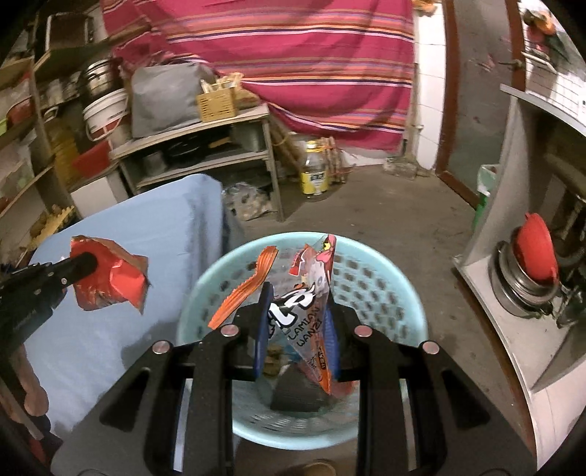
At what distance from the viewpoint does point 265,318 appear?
0.298 ft

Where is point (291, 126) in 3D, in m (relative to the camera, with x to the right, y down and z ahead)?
(-0.009, -0.623, 1.224)

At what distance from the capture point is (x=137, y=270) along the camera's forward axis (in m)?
0.164

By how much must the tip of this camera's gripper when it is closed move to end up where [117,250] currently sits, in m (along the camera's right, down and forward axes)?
(-0.158, -0.021, 0.028)

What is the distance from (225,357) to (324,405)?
296 mm

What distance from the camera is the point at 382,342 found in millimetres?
67

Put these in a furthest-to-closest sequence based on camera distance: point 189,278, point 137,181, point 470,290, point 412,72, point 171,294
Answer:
point 412,72 → point 137,181 → point 470,290 → point 189,278 → point 171,294

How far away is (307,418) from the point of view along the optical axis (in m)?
0.256

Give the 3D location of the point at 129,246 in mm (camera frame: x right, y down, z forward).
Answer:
(-306, 25, 342)

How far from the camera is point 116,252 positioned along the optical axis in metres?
0.154

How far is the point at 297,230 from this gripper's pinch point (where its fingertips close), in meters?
0.978

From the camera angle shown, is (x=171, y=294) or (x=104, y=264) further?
(x=171, y=294)

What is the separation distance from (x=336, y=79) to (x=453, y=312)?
1303mm

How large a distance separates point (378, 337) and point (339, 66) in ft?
4.556

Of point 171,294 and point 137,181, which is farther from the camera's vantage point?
point 137,181

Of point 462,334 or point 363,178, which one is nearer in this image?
point 462,334

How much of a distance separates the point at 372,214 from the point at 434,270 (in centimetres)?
45.4

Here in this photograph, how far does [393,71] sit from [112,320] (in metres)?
1.641

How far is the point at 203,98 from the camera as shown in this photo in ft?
2.511

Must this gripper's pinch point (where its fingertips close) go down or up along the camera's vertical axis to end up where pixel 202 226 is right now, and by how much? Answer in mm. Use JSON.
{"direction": "up", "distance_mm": 50}

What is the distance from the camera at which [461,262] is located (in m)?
0.632

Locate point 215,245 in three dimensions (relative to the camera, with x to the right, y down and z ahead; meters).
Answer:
(-0.134, 0.021, 0.377)

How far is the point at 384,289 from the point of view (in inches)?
9.95

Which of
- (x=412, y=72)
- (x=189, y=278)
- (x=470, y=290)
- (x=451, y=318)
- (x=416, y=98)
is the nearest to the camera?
(x=189, y=278)

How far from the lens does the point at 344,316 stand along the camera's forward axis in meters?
0.087

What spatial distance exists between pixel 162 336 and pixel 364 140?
1507 mm

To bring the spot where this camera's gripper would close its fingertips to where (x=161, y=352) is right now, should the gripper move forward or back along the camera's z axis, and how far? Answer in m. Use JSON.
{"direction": "back", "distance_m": 0.070}
